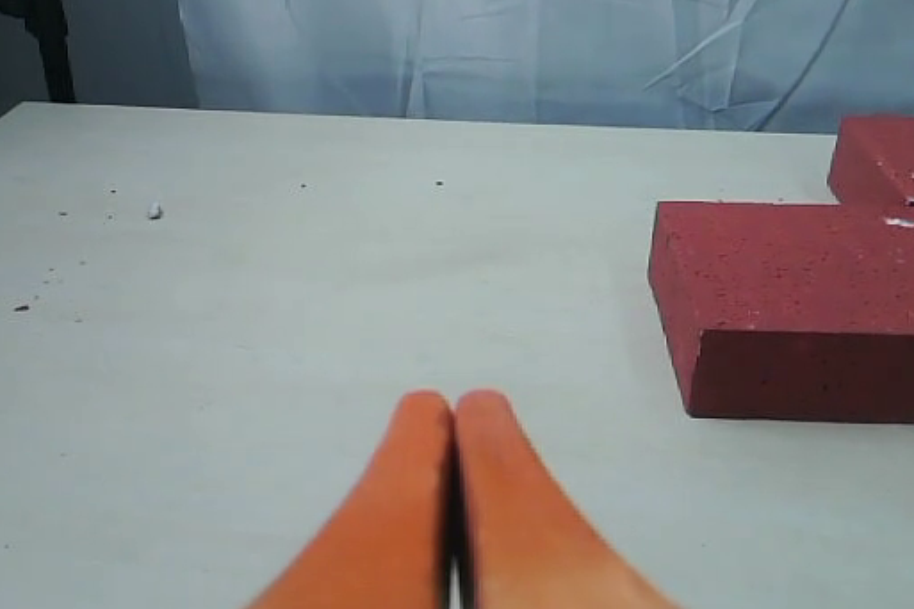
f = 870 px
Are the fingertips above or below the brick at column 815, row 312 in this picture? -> below
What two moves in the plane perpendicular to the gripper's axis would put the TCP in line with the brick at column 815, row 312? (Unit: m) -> right by 0.161 / down by 0.098
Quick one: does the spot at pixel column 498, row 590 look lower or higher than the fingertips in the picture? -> lower
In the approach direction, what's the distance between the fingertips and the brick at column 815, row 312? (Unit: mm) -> 247
